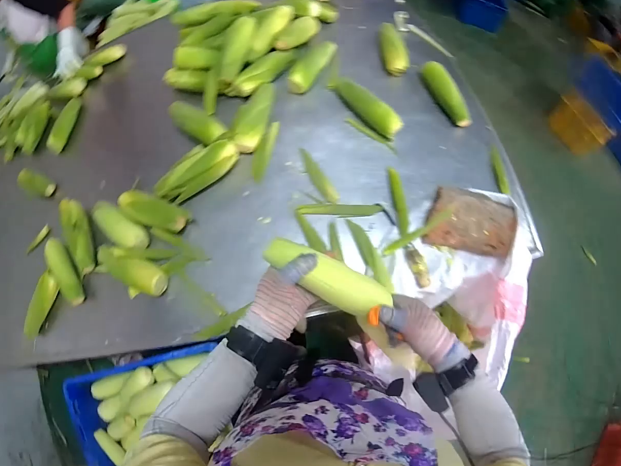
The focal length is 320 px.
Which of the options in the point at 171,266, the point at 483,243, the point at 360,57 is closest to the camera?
the point at 483,243

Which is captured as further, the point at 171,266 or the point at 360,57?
the point at 360,57

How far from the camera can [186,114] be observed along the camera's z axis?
74.2cm

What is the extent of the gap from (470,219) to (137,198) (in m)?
0.74

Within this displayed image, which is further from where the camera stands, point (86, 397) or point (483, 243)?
point (86, 397)

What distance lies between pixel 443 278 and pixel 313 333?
80.5cm

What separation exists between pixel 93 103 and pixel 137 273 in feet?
2.70

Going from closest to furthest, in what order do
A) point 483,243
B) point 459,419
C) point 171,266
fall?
1. point 459,419
2. point 483,243
3. point 171,266

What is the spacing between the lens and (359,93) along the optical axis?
2.260ft

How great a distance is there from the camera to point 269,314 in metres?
0.40

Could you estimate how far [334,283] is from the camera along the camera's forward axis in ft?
1.40

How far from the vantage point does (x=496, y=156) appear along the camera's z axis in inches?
27.47

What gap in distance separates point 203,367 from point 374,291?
10.21 inches

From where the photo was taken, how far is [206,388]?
0.36m

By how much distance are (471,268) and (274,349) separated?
469 millimetres

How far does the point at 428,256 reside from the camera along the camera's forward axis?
622 millimetres

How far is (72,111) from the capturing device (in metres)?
0.77

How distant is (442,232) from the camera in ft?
1.97

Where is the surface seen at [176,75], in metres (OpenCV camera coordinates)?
(-0.357, -0.448, 0.741)

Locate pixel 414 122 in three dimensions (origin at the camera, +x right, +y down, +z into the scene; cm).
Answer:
(26.7, -28.5, 73.8)

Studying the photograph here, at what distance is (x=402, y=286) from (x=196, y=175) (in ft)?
1.62

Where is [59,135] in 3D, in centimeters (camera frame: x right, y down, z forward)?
(-78.7, -34.2, 73.6)

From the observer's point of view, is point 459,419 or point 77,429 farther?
point 77,429
